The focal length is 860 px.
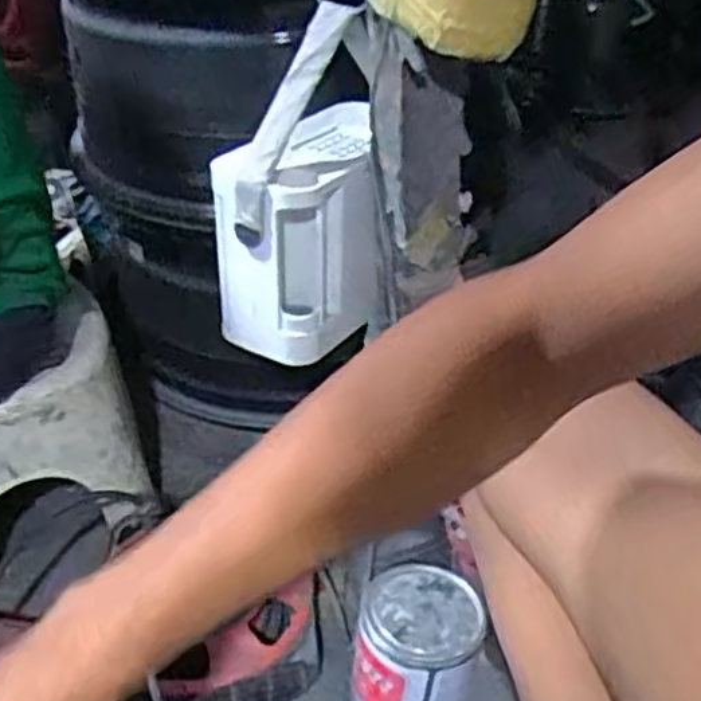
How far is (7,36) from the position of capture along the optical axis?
1268 mm

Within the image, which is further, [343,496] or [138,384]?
[138,384]

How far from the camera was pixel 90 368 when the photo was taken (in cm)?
85.5

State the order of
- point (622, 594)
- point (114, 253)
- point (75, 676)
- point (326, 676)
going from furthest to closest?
point (114, 253)
point (326, 676)
point (622, 594)
point (75, 676)

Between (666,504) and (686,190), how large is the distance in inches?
9.01

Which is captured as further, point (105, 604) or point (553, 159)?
point (553, 159)

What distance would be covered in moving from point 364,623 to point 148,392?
470mm

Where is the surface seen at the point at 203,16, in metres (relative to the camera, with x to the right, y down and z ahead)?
(-0.136, -0.308, 0.789)

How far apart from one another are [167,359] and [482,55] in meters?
0.638

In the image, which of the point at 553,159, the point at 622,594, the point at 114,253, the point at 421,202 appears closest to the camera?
the point at 622,594

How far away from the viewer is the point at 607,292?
1.089 feet

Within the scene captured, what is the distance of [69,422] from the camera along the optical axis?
817 millimetres

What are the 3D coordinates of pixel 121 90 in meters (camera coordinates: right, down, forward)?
(-0.231, -0.262, 0.863)

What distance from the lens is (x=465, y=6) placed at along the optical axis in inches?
19.76

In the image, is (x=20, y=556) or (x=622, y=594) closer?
(x=622, y=594)

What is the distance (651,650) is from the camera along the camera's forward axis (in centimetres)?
46.2

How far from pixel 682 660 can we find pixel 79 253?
3.083 ft

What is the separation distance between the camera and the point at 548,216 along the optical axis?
1.399 m

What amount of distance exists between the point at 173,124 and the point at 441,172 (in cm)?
34.9

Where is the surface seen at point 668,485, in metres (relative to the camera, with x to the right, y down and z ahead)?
(0.178, 0.075, 0.482)

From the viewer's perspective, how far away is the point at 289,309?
69.4cm

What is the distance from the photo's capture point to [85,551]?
3.036 feet

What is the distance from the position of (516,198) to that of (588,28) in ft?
1.132
